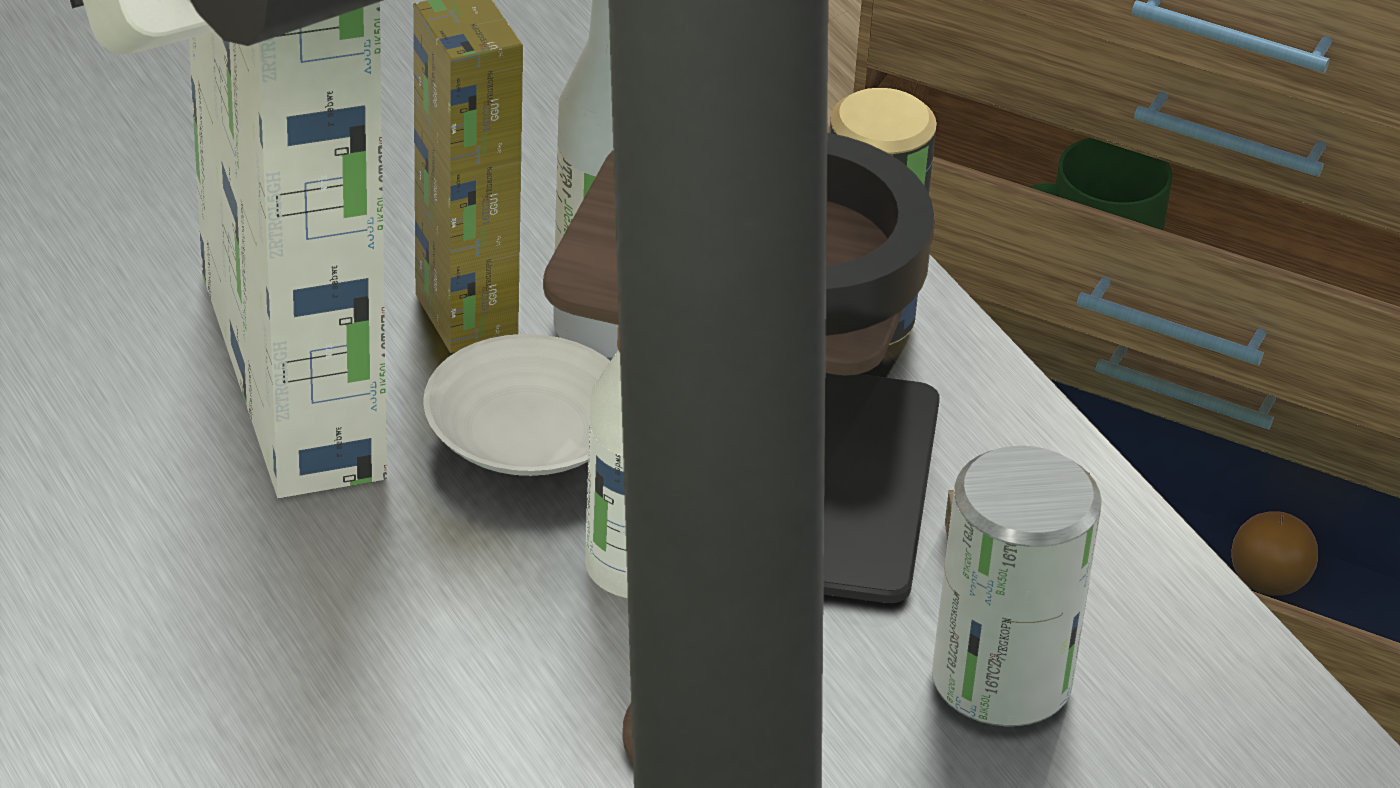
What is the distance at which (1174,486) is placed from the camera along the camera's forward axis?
3.03m

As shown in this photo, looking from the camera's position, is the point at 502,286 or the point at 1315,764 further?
the point at 502,286

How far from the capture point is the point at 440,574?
172.5 cm

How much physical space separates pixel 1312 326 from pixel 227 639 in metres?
1.25

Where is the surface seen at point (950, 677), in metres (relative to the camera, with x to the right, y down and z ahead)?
(0.115, 0.131, 1.658)

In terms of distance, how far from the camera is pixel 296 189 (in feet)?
5.39

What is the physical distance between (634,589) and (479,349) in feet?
2.02

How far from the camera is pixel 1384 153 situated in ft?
8.83

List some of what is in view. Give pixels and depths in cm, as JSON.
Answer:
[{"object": "box", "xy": [467, 169], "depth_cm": 177.7}]

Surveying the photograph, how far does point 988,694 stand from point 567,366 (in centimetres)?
30.7

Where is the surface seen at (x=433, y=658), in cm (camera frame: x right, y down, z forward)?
(-12.4, 12.4, 168.1)

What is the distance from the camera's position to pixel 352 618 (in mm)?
1699

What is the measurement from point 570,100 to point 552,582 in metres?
0.24

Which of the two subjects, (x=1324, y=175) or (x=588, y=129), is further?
(x=1324, y=175)

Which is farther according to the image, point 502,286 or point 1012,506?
point 502,286

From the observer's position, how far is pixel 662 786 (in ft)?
4.12

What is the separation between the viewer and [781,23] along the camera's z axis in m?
1.07

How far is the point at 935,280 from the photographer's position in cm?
191.4
